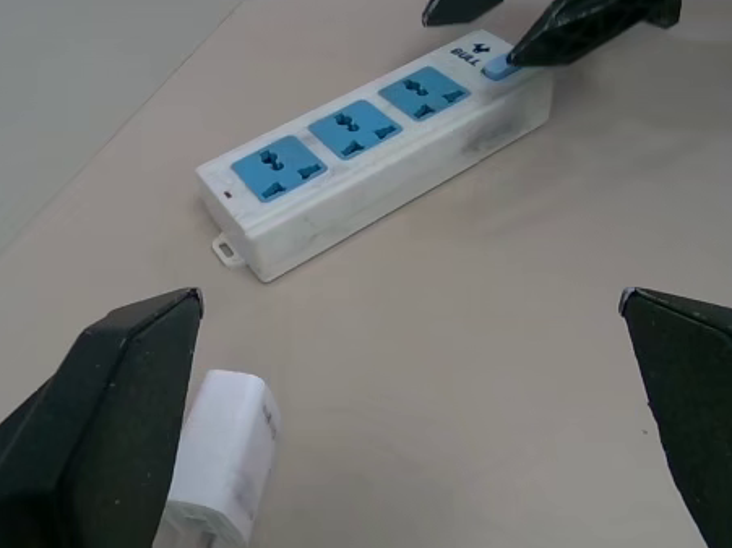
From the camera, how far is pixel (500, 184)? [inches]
12.2in.

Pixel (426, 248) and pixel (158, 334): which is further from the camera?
Pixel (426, 248).

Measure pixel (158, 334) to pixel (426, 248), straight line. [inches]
8.5in.

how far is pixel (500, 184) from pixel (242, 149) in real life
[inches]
4.9in.

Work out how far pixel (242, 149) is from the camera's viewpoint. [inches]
11.6in.

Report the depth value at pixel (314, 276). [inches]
11.3in.

